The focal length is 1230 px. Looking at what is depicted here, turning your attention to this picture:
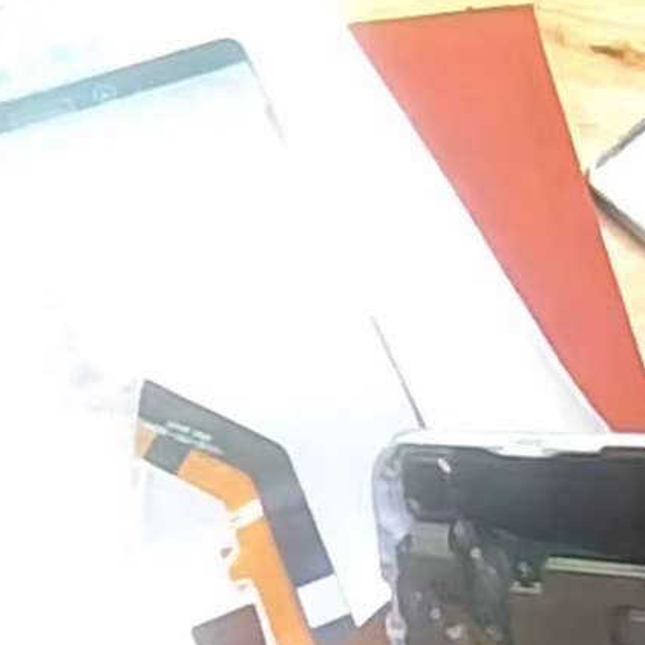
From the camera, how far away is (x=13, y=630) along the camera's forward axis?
26.7 centimetres

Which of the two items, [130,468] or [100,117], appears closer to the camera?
[130,468]

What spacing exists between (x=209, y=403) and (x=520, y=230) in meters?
0.100

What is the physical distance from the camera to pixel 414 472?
18.1cm

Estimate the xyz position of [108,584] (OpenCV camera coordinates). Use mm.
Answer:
(-46, 56, 272)

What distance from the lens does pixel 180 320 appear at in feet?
0.971

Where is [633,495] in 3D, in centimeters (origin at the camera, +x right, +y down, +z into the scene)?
(4.0, 2.2, 16.0)

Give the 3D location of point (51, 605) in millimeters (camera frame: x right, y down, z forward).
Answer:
(-57, 60, 270)

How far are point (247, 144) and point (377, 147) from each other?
0.116 feet

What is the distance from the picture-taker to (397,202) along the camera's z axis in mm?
323

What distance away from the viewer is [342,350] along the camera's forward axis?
0.985 feet

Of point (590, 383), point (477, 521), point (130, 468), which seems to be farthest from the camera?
point (590, 383)

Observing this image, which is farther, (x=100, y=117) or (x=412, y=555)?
(x=100, y=117)

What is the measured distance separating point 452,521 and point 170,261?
0.146 meters

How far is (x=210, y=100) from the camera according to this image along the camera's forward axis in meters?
0.334

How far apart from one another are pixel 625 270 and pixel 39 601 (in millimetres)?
170

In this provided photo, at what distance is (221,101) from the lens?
1.095 feet

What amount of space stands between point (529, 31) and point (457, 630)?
228 millimetres

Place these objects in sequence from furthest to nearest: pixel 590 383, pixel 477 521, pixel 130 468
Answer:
pixel 590 383 → pixel 130 468 → pixel 477 521

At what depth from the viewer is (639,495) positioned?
0.522 ft

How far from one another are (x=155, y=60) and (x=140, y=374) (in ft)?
0.333

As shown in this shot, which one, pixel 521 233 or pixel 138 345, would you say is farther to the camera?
pixel 521 233

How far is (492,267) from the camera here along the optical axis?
12.46 inches
